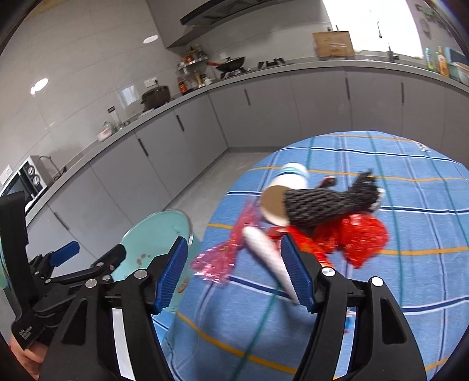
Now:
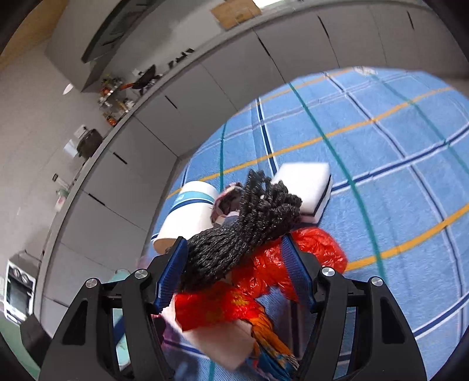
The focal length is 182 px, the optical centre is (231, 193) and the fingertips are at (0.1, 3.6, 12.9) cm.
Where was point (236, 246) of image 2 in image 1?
[348, 203]
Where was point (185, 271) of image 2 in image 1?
[314, 206]
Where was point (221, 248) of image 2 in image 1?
[340, 200]
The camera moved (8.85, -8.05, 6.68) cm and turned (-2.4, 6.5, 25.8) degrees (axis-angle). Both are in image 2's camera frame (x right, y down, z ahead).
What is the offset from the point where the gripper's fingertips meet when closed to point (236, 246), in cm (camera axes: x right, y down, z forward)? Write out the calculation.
Match in image 1: (348, 203)
Lens distortion: too large to triangulate
Depth by eye ≈ 11.7 cm
Right of the camera = (x − centre x) × depth ÷ focal length = (236 − 231) × 11.7 ÷ 182 = 0.3 cm
Down from the camera = (y − centre y) × depth ÷ focal length = (246 − 193) × 11.7 ÷ 182 = 3.4 cm
Offset = (right, down, depth) − fingertips = (0.3, 3.4, 11.7) − (0.1, 3.6, 12.9) = (0.2, -0.2, -1.2) cm
Between the fingers? yes
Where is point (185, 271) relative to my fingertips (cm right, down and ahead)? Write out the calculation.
Match in image 1: (314, 206)
Lens distortion: too large to triangulate
Depth by eye ≈ 11.5 cm
Right of the camera ≈ -3.2 cm
Down from the camera ≈ 5.4 cm
Offset = (right, down, depth) − fingertips = (-3.2, 5.4, 11.5) − (0.1, 3.6, 12.9) = (-3.3, 1.8, -1.4) cm
Between the fingers? maybe
